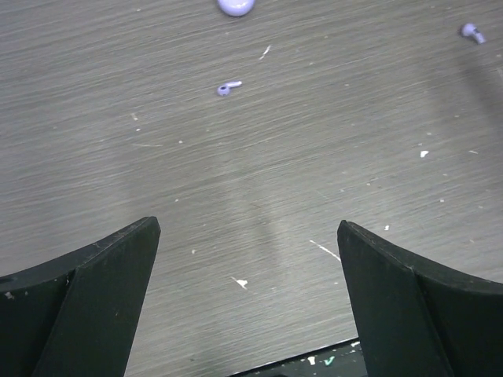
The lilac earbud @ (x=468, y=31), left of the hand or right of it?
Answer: Right.
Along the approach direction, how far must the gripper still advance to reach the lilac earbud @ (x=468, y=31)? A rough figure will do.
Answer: 0.33 metres.
